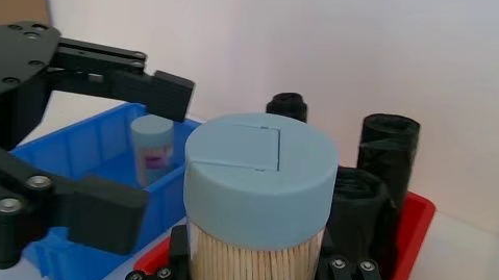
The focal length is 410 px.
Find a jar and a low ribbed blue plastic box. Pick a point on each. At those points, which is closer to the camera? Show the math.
Jar: at (259, 171), depth: about 11.0 cm
Low ribbed blue plastic box: at (93, 146), depth: about 52.6 cm
Compare the depths: 11.0 < 52.6
Closer: jar
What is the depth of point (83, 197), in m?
0.107
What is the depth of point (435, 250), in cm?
44.1
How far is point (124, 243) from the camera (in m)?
0.111
